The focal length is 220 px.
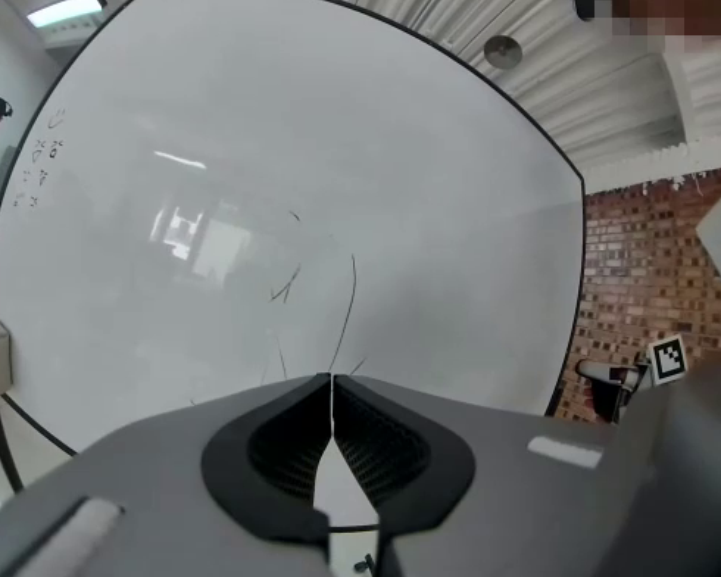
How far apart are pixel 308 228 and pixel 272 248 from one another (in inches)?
1.73

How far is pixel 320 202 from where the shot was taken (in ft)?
0.761

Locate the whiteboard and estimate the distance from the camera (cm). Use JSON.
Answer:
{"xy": [296, 195], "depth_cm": 22.4}

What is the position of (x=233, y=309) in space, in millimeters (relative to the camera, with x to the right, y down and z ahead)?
(-135, 25, 214)

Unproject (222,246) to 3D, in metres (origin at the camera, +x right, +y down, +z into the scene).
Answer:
(-0.146, -0.043, 0.205)

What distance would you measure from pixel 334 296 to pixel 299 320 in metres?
0.047

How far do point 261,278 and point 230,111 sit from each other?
0.214 m

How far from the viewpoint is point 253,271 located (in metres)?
0.217

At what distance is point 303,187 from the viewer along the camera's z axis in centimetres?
22.5

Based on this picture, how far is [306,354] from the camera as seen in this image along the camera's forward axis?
9.47 inches

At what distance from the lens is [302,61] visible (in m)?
0.209

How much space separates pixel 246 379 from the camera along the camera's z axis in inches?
8.77

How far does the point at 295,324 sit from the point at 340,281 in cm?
6.9

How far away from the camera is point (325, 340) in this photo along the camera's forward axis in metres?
0.245

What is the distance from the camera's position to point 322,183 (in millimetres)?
231
